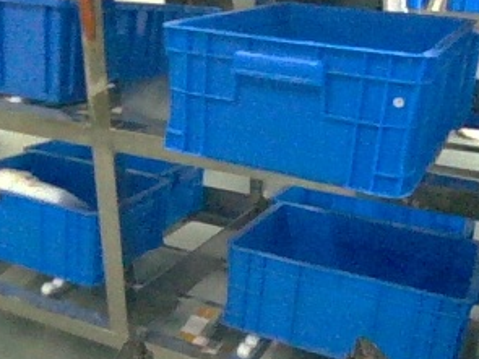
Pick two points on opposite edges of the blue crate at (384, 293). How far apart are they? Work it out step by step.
Physical span: about 41.1 cm
Edges: (230, 248), (468, 318)
Span in the image = sqrt((468 - 230)^2 + (318 - 248)^2) = 248 px
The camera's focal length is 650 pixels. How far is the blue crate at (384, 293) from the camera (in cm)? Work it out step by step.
Depth = focal length * physical span / span in the image = 650 * 41.1 / 248 = 107.7 cm
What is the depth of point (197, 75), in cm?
80.3
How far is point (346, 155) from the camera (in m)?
0.749
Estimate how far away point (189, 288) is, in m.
1.489
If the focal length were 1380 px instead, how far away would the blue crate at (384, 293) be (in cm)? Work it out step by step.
Depth = focal length * physical span / span in the image = 1380 * 41.1 / 248 = 228.7 cm
